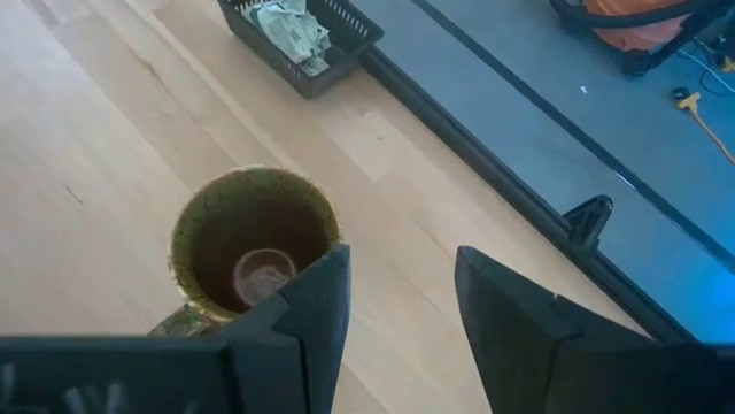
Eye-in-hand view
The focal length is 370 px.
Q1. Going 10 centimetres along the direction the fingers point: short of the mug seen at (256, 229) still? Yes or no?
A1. yes

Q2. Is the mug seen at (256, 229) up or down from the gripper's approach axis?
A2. down

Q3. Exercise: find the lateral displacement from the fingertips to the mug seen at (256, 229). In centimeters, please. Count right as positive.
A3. -9.5

